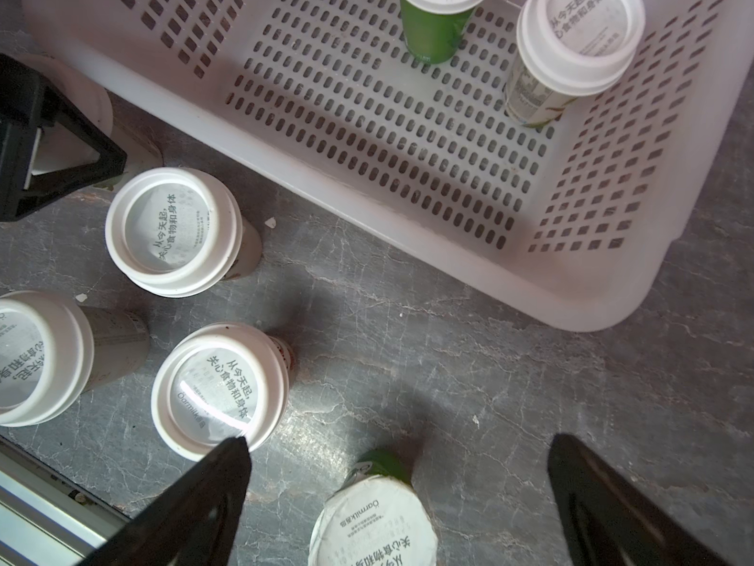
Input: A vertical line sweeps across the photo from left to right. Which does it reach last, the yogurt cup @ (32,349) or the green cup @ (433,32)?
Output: the green cup
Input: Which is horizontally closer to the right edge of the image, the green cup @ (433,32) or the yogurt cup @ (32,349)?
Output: the green cup
